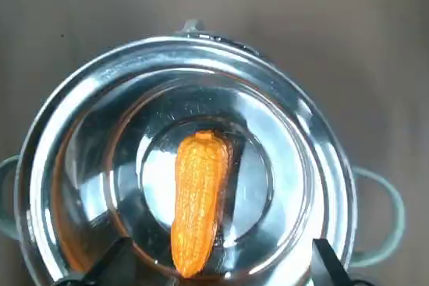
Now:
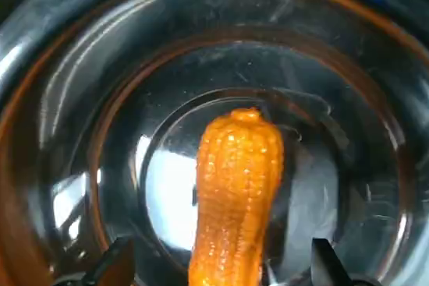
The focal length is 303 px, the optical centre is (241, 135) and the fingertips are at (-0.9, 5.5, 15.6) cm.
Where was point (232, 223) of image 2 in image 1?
[195, 200]
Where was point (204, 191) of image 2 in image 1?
[179, 181]
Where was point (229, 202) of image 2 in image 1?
[193, 187]
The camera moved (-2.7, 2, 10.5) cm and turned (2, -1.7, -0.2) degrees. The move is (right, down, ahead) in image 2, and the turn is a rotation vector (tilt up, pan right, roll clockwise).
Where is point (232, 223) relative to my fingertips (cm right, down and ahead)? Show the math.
In image 1: (195, 200)
Lens distortion: small
With the camera's turn undone = (195, 200) rotated by (-2, 1.7, 0.2) degrees = (204, 211)
Parallax in x = 204 - 232 = -28 px
Pixels from centre = 204 - 241 = -37 px
Depth = (focal length * move right - pixels from centre * move ahead) / parallax = (303 * (-2.7) - (-37) * 10.5) / (-28) = (-818.1 - (-388.5)) / (-28) = -429.6 / (-28) = 15.3 cm
Right of the camera = (x - centre x) * depth / focal length = (232 - 241) * 15.3 / 303 = -0.5 cm
Down from the camera = (y - centre y) * depth / focal length = (223 - 135) * 15.3 / 303 = 4.4 cm
Offset = (right, down, depth) - fingertips = (-0.5, 4.4, 15.3) - (-0.9, 5.5, 15.6) = (0.4, -1.1, -0.3) cm
Between the fingers? yes
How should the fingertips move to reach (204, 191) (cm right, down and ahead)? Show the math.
In image 1: (179, 181)
Lens distortion: small
With the camera's turn undone = (179, 181) rotated by (-2, 1.7, 0.2) degrees = (188, 191)
Parallax in x = 188 - 204 = -16 px
Pixels from centre = 188 - 241 = -53 px
Depth = (focal length * move right - pixels from centre * move ahead) / parallax = (303 * (-2.7) - (-53) * 10.5) / (-16) = (-818.1 - (-556.5)) / (-16) = -261.6 / (-16) = 16.4 cm
Right of the camera = (x - centre x) * depth / focal length = (204 - 241) * 16.4 / 303 = -2.0 cm
Down from the camera = (y - centre y) * depth / focal length = (191 - 135) * 16.4 / 303 = 3.0 cm
Offset = (right, down, depth) - fingertips = (-2.0, 3.0, 16.4) - (-0.9, 5.5, 15.6) = (-1.1, -2.5, 0.8) cm
Between the fingers? no
